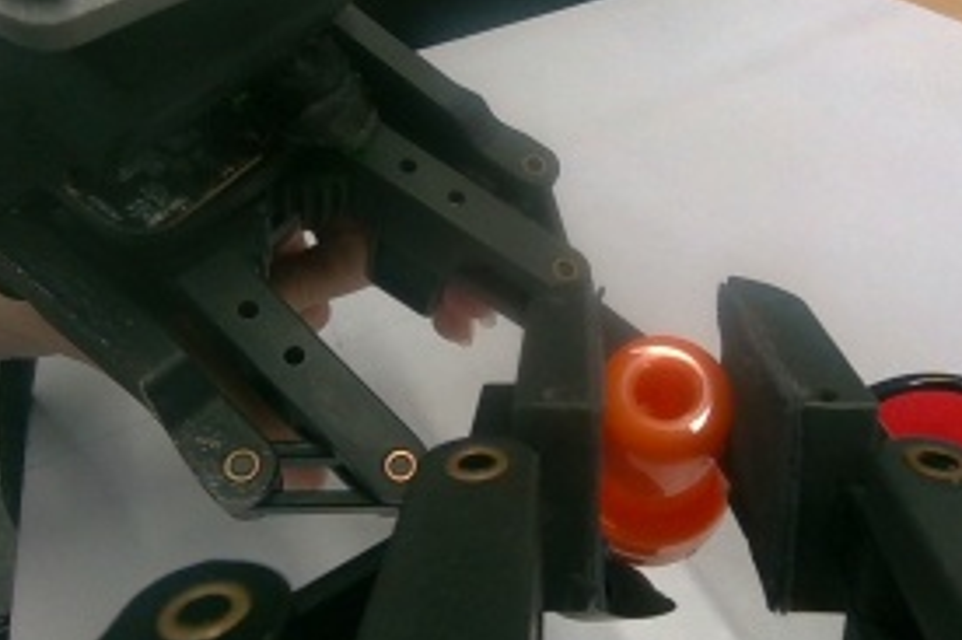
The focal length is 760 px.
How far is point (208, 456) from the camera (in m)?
0.107
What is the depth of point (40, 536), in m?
0.229
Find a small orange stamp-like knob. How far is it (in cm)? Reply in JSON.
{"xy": [669, 396], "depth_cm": 9.1}
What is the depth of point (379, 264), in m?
0.164
